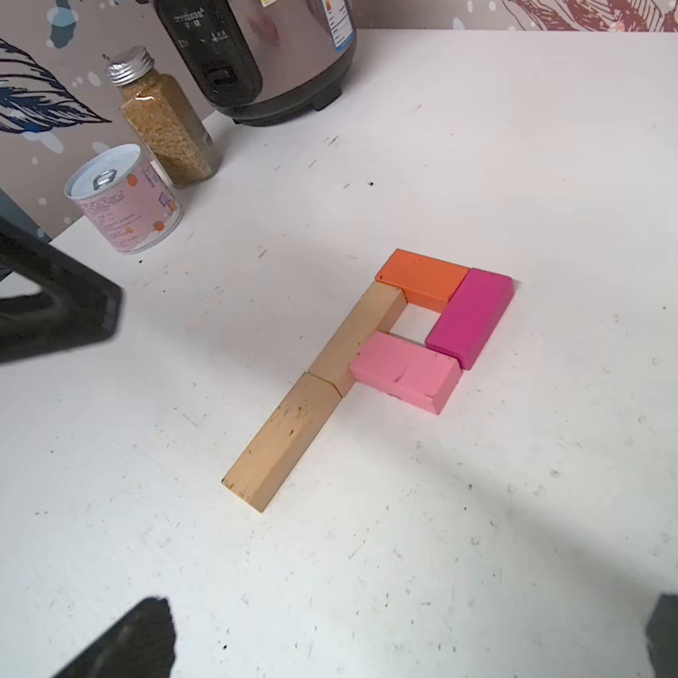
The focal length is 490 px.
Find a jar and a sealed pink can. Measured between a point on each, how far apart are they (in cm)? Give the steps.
Jar: pixel (165, 119), depth ≈ 46.1 cm
Sealed pink can: pixel (125, 198), depth ≈ 42.9 cm
Offset in the image plane ≈ 8.1 cm
Depth offset = 46.1 − 42.9 = 3.2 cm
Distance = √(offset in the image plane² + depth offset²) = √(8.1² + 3.2²) = 8.7 cm
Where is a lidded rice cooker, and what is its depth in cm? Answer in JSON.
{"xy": [248, 7], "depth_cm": 44.2}
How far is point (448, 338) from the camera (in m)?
0.281
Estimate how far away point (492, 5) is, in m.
0.562
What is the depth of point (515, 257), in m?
0.327
